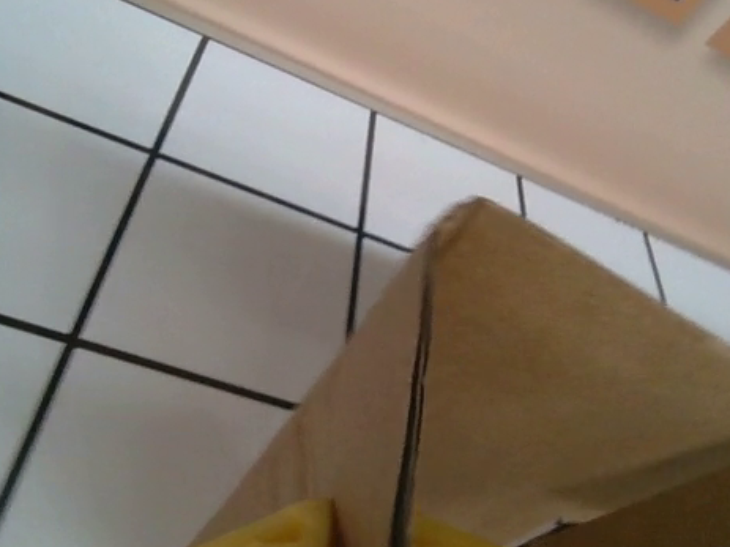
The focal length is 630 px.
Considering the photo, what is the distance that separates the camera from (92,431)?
0.628 ft

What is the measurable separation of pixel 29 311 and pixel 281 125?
0.528ft

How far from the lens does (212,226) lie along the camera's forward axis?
26.2 cm

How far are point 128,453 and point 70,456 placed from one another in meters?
0.017

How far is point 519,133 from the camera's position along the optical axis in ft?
1.345

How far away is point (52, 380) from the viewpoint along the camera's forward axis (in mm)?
195

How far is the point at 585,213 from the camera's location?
0.400 m

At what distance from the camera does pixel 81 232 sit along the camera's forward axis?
9.15 inches

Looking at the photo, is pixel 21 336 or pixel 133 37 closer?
pixel 21 336

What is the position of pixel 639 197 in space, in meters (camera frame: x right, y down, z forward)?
(0.189, -0.052, 0.440)

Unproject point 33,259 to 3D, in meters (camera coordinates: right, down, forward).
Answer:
(-0.118, -0.005, 0.217)

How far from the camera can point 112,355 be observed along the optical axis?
0.209 metres

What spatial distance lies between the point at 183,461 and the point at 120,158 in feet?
0.439

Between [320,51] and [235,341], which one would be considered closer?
[235,341]

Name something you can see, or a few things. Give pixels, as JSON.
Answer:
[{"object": "box", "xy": [582, 401]}]

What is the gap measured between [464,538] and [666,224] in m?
0.423

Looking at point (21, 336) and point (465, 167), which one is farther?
point (465, 167)

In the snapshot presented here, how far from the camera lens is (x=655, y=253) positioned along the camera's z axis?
410 millimetres
